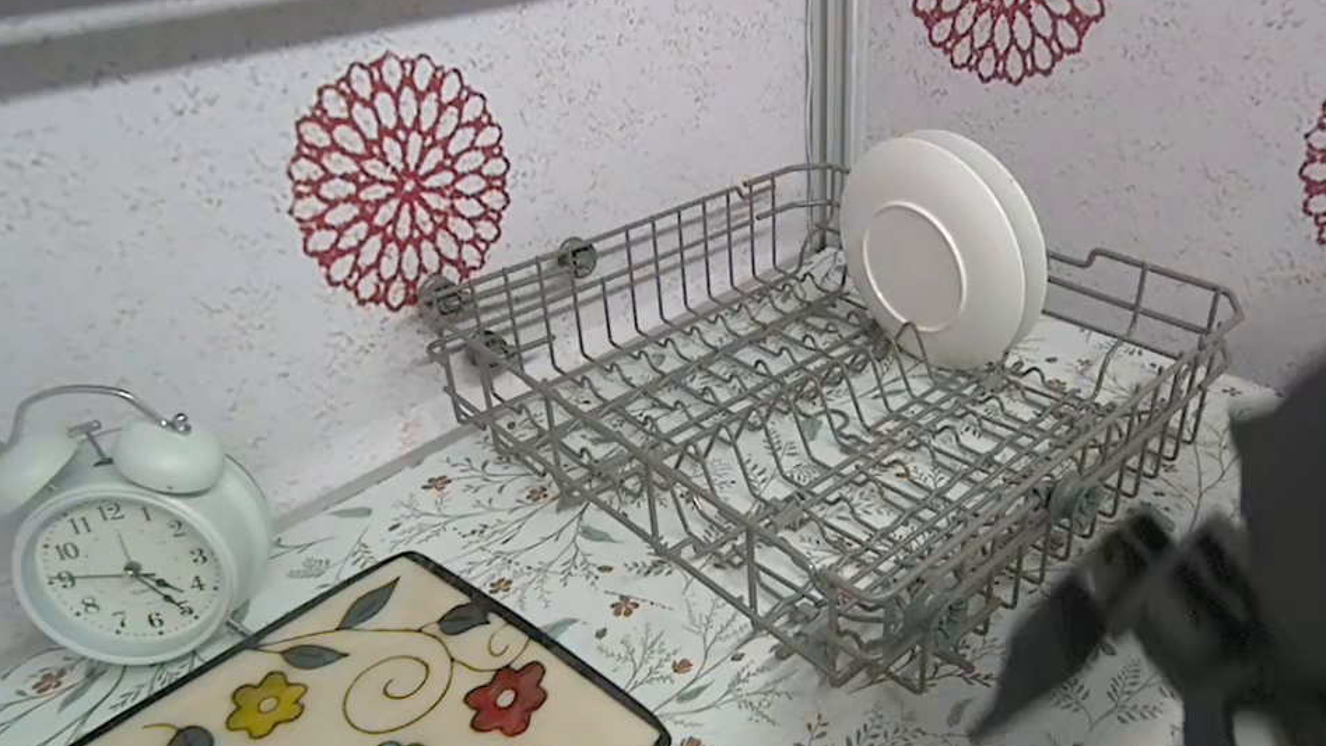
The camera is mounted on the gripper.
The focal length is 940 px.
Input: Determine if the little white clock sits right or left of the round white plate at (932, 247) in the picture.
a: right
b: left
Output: b
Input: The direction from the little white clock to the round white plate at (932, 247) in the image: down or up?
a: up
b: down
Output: a
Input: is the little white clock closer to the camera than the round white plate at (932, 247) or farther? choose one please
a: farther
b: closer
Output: b
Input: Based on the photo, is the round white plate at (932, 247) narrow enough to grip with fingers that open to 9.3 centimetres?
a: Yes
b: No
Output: b
